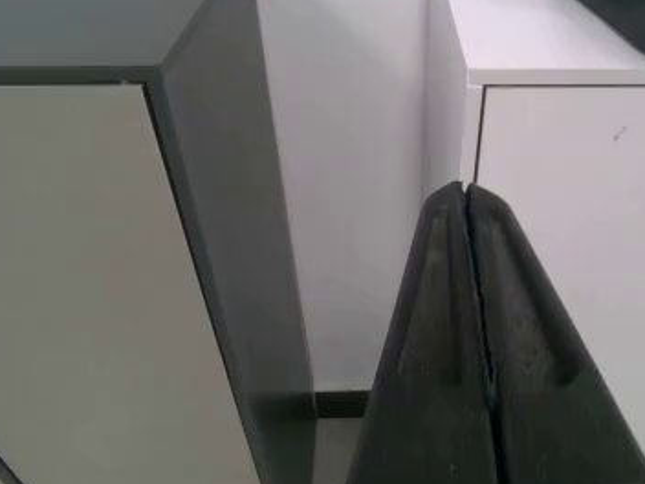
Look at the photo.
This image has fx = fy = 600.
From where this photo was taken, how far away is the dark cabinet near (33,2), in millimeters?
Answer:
The distance between the lens and the dark cabinet near (33,2) is 389 mm.
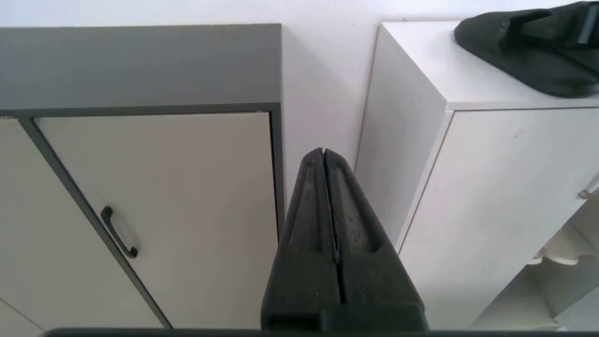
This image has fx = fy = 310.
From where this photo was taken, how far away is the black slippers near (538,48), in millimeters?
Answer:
The distance between the lens and the black slippers near (538,48) is 340 mm.
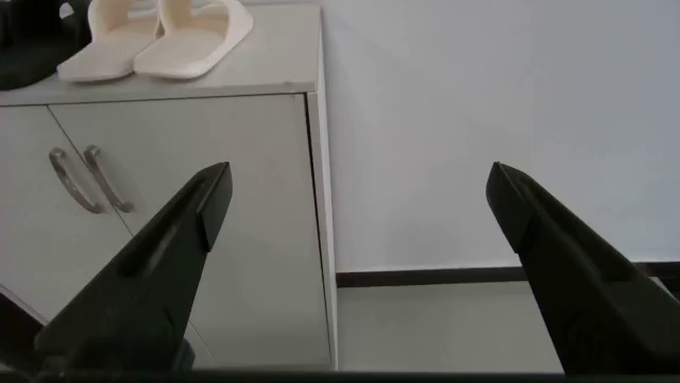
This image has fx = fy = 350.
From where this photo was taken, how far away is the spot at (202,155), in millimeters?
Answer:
The distance between the lens and the spot at (202,155) is 378 mm.
